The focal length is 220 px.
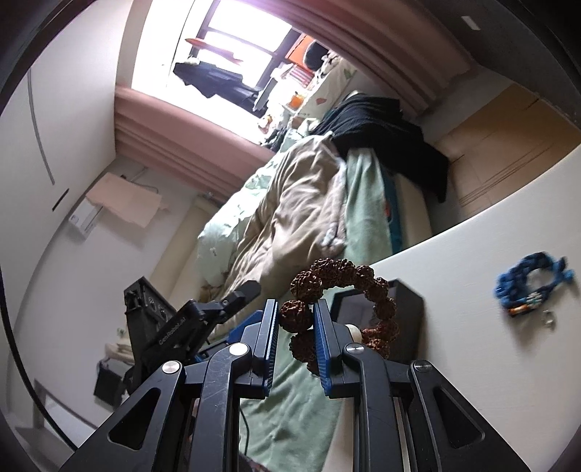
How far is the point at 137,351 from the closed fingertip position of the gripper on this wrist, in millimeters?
158

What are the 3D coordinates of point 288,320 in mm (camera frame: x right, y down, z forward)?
(-3, 37, 114)

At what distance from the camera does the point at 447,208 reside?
2.413ft

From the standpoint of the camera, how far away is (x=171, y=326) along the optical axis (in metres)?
0.155

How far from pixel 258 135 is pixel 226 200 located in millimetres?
854

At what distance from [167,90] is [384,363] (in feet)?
8.639

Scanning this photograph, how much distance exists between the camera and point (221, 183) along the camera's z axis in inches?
83.83

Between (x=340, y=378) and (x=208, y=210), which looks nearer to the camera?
(x=340, y=378)

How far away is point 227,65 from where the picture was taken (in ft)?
5.601

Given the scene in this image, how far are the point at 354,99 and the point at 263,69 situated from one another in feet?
5.819

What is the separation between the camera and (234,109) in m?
1.976

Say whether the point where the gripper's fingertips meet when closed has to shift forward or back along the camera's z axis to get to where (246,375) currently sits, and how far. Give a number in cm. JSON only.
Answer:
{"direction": "back", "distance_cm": 6.1}

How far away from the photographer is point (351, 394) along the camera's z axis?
2.51 inches

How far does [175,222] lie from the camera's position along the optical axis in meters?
2.266

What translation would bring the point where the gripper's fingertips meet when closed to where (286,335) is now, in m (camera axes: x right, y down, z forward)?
(-0.018, 0.149, 0.331)

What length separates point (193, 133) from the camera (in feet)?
5.329

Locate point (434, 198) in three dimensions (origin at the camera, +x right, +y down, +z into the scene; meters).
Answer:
(0.615, -0.227, 0.820)

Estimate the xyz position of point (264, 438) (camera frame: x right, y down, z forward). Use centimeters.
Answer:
(-5.8, 36.9, 32.0)

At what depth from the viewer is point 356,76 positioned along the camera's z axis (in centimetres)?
110.0

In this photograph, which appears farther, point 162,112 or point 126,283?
point 126,283

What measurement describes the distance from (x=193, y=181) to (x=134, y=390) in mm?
2389

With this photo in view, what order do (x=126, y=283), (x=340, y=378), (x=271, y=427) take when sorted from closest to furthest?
(x=340, y=378) → (x=271, y=427) → (x=126, y=283)

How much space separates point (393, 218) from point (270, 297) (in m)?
0.400

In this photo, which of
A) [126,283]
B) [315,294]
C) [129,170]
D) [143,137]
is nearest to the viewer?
[315,294]

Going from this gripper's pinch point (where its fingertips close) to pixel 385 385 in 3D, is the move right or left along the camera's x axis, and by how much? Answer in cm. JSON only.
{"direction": "right", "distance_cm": 2.7}

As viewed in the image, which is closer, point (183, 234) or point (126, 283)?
point (126, 283)

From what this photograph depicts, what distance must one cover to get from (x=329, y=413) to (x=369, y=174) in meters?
0.553
